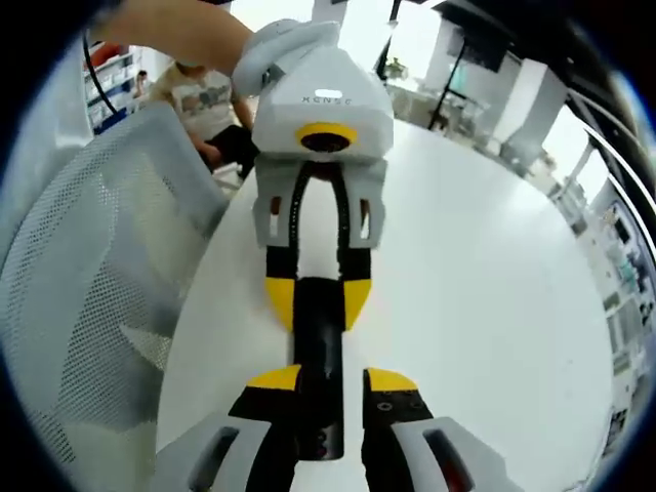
Operator: need distance pixel (289, 325) to pixel (484, 162)
A) 404 mm
B) 708 mm
Robot: B
Operator: Tell me the distance from the viewpoint to pixel (432, 243).
A) 160 mm
B) 251 mm
C) 65 mm
D) 102 mm
Robot: B
Operator: Estimate the distance from the camera to pixel (289, 325).
A) 408 mm
B) 164 mm
C) 258 mm
D) 104 mm
Robot: B
Operator: From the camera, how far is pixel (499, 168)?
A) 265 mm
B) 517 mm
Robot: B
Operator: What's the camera's distance to pixel (278, 321)?
A) 76 mm
B) 115 mm
C) 174 mm
Robot: C
